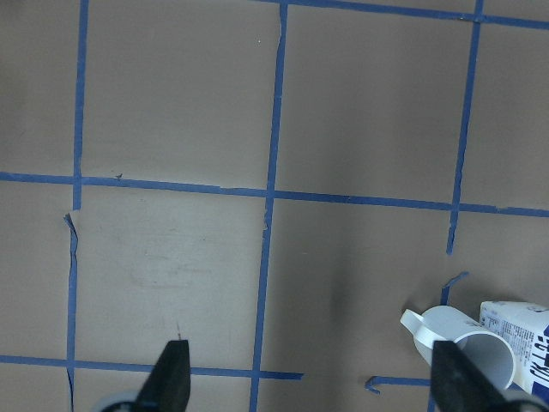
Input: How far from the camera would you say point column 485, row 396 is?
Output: approximately 11.0 cm
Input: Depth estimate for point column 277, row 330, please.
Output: approximately 52.1 cm
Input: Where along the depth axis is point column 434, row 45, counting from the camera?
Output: approximately 49.6 cm
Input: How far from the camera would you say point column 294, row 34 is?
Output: approximately 48.9 cm
